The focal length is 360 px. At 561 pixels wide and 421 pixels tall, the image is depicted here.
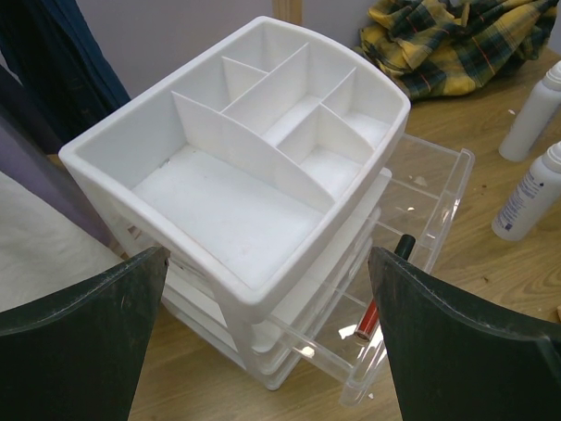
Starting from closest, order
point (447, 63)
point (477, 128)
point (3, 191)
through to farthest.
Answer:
point (3, 191) → point (477, 128) → point (447, 63)

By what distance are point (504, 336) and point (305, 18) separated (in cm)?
71.7

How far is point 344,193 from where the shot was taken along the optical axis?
0.858 feet

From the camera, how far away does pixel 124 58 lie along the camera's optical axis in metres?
0.61

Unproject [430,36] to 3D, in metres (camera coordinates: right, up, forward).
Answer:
(0.268, 0.311, 0.642)

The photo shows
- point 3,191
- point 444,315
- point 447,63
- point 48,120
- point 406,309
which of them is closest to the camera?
point 444,315

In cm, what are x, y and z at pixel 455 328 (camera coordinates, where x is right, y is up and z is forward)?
(3.8, -2.5, 7.7)

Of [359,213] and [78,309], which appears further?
[359,213]

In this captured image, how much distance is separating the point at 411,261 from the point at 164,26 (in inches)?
21.51

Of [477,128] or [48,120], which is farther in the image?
[477,128]

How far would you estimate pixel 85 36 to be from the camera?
0.908 ft

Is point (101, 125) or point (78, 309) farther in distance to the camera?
point (101, 125)

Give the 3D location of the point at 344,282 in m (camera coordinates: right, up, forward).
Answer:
(0.082, -0.091, 0.459)

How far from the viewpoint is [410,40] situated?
26.07 inches

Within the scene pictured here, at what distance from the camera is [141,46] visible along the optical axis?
1.991ft

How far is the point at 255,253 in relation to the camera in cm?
25.8

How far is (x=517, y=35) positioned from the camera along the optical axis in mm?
617

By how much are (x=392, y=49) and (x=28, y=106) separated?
1.961ft

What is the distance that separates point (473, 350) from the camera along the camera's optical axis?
70 millimetres

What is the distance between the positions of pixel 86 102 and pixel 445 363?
313 mm

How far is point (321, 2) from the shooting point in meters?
0.66

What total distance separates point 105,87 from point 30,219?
0.394ft

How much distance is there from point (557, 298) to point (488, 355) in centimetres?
48.7
